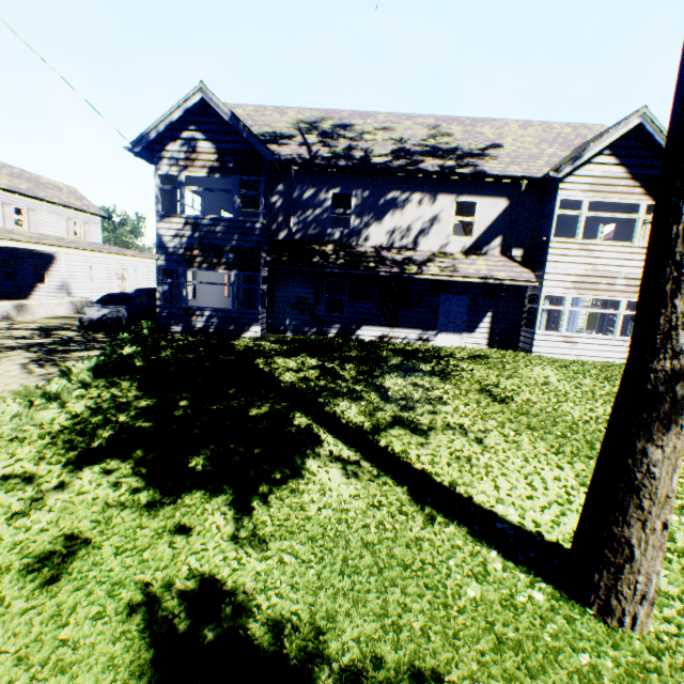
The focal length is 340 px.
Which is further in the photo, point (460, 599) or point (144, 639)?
point (460, 599)

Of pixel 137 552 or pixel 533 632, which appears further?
pixel 137 552

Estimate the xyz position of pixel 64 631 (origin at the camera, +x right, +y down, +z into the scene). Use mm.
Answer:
(-2712, 2827, 3344)

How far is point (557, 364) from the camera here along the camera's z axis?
40.4 feet

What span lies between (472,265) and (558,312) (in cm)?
394

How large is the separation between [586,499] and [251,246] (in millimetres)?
12495

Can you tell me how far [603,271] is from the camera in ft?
42.4

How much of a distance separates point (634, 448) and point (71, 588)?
619cm

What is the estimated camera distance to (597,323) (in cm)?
1590

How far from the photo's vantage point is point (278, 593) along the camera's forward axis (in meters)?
3.78

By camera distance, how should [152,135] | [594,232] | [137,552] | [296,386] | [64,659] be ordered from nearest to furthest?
1. [64,659]
2. [137,552]
3. [296,386]
4. [152,135]
5. [594,232]

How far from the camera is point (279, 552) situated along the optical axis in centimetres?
423

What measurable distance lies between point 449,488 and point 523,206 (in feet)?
41.3

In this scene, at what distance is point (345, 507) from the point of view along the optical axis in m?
5.10

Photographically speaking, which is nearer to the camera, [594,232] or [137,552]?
[137,552]

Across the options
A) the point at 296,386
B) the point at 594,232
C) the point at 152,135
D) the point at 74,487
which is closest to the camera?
the point at 74,487

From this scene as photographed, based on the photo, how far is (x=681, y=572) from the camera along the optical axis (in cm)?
441

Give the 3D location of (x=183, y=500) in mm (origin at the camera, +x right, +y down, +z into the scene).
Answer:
(-2259, 2259, 4867)

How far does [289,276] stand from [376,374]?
21.1ft

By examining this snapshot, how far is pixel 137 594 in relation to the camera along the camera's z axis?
370cm

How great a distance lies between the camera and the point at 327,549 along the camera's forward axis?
4402 millimetres

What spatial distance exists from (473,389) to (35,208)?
31632 mm

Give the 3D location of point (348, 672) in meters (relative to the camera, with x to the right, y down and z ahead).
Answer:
(0.06, 3.05, 3.15)
